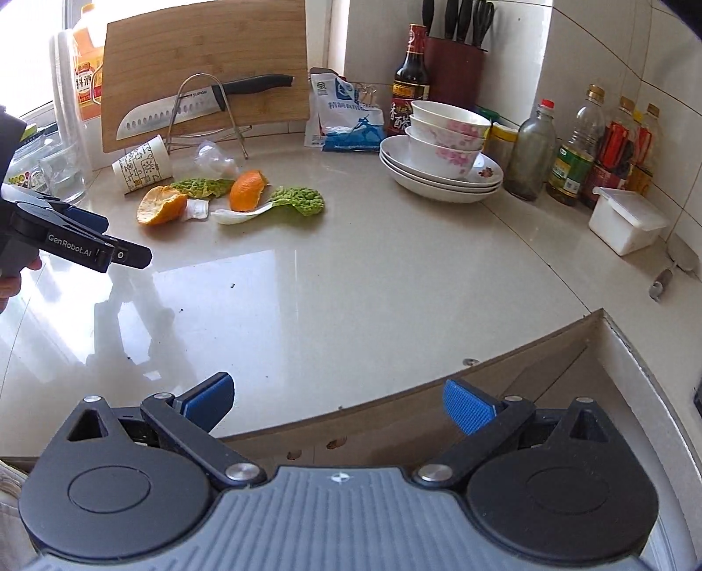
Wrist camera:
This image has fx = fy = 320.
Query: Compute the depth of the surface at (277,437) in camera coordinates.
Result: Around 19.5 cm.
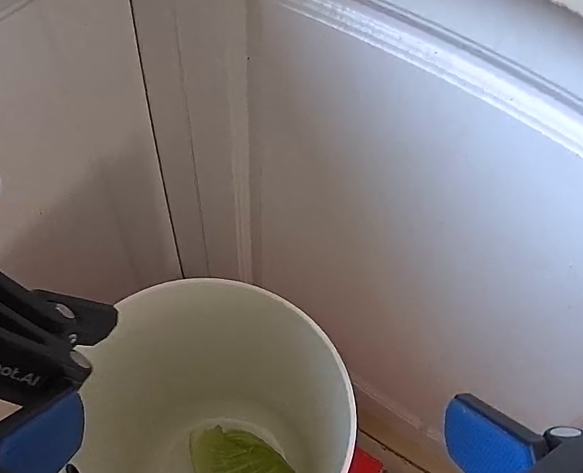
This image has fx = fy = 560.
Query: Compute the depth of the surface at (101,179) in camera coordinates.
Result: Around 59.9 cm.
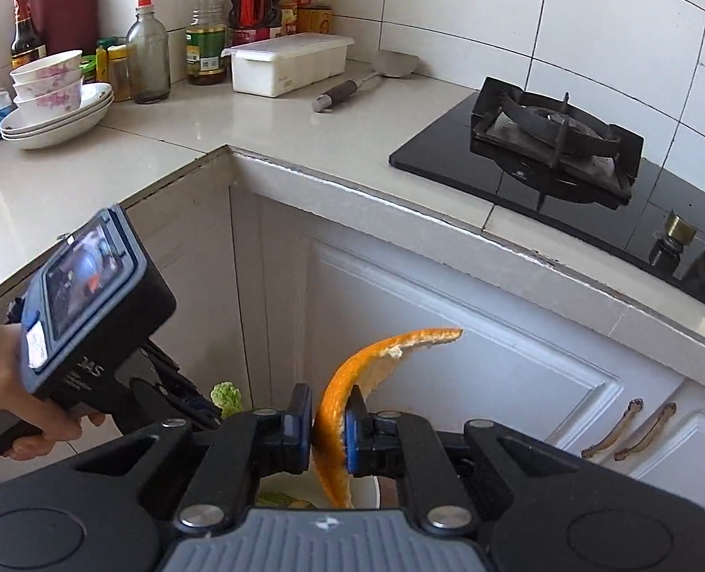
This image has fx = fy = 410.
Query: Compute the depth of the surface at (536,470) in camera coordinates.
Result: Around 7.2 cm.
